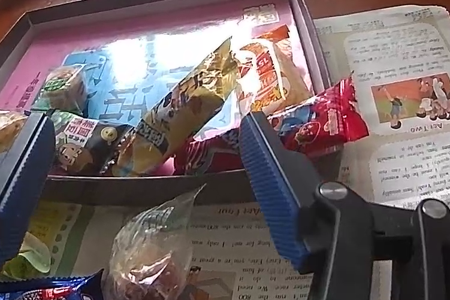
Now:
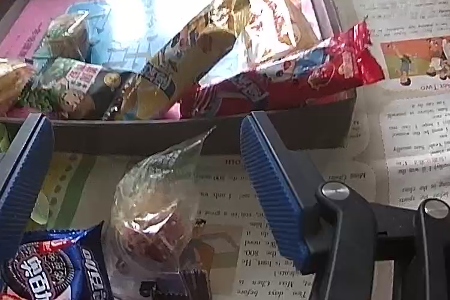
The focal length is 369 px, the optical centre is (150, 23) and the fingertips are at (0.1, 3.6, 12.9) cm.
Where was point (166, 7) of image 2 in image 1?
[162, 54]
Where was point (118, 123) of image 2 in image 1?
[115, 178]
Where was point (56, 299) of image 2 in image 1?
out of view
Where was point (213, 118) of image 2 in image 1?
[204, 174]
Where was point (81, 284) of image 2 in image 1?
out of view
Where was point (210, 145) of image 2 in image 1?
[202, 198]
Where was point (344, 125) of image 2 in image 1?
[333, 173]
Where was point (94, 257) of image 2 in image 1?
out of view
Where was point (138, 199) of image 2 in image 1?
[133, 252]
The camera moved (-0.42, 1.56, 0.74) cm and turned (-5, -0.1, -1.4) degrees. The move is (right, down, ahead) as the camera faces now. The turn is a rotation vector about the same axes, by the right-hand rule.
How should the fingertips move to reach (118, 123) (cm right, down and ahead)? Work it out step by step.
Same point in image 1: (115, 178)
Lens distortion: too large to triangulate
Estimated depth ≈ 18.7 cm
Right of the camera = (x - centre x) × depth / focal length = (118 - 150) × 18.7 / 369 = -1.6 cm
Down from the camera = (y - centre y) × depth / focal length = (123 - 23) × 18.7 / 369 = 5.1 cm
From the fingertips = (right, down, depth) - fingertips = (-1.6, 5.1, 18.7) - (0.1, 3.6, 12.9) = (-1.7, 1.5, 5.8) cm
Between the fingers? no
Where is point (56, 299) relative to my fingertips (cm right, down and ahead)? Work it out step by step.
Same point in image 1: out of view, so can't triangulate
Estimated depth ≈ 12.6 cm
Right of the camera ≈ -4.2 cm
Down from the camera ≈ 12.2 cm
From the fingertips = (right, down, depth) - fingertips = (-4.2, 12.2, 12.6) - (0.1, 3.6, 12.9) = (-4.3, 8.6, -0.3) cm
Between the fingers? no
